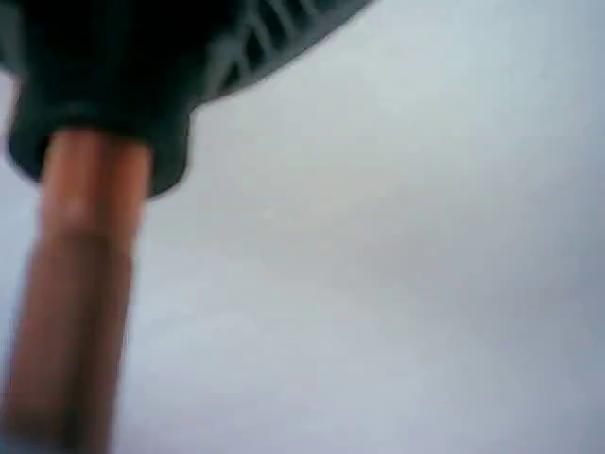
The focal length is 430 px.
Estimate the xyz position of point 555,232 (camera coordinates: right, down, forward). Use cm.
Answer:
(13.8, 0.6, 23.0)

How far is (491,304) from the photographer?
232mm

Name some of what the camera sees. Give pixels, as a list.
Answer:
- smooth copper rod (80, 285)

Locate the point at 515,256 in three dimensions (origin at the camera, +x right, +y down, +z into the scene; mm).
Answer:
(118, 20, 232)

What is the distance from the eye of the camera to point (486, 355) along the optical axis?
221mm

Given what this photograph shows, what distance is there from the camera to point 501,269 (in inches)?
9.17

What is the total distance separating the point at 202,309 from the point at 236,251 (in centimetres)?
3.8

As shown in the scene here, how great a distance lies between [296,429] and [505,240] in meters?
0.146

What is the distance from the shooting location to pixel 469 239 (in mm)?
234

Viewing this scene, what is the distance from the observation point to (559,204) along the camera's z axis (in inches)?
9.03

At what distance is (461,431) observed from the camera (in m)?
0.199

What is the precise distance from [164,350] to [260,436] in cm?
7.2

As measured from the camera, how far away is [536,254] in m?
0.231

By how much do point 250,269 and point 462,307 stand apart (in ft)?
0.388

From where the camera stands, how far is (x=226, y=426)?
21.4 cm
